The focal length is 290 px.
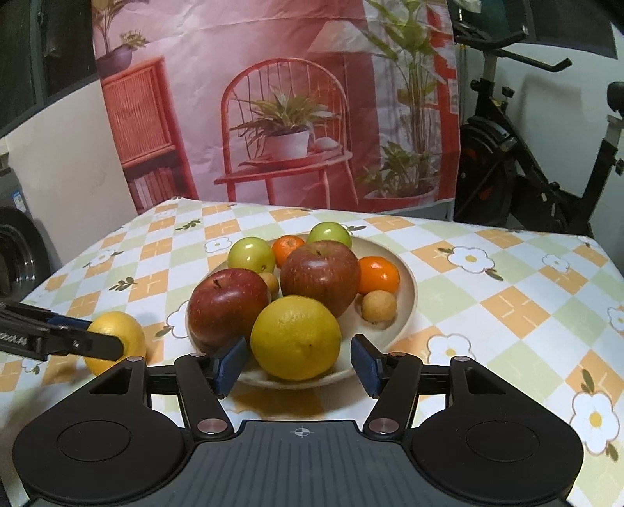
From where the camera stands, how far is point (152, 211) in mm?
589

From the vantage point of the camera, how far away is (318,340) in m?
0.16

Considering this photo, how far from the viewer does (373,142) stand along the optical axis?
3.021 ft

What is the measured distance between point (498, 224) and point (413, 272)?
1083mm

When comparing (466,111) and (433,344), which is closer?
(433,344)

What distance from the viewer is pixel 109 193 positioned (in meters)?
1.02

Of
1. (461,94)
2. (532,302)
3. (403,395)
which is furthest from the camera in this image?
(461,94)

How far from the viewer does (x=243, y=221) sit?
45.4cm

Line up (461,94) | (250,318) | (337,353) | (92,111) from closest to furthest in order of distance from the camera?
1. (337,353)
2. (250,318)
3. (92,111)
4. (461,94)

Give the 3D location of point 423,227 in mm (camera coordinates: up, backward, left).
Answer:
(62, -363, -167)

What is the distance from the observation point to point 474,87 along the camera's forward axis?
33.65 inches

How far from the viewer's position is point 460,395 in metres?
0.06

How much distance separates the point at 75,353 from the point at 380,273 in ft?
0.80

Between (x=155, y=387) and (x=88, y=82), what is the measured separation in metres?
1.32

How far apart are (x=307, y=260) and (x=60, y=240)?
1390 millimetres

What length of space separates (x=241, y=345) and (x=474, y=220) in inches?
52.53

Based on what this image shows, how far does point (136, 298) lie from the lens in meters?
0.31

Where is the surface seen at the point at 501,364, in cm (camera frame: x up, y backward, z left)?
(-6.8, -17.1, -15.0)

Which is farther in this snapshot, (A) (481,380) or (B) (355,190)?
(B) (355,190)

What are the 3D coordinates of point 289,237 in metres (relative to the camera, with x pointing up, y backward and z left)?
(0.037, -0.305, 0.010)

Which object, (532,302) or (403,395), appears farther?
(532,302)

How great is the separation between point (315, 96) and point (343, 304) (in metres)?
0.82

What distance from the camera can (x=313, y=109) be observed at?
81.2 cm
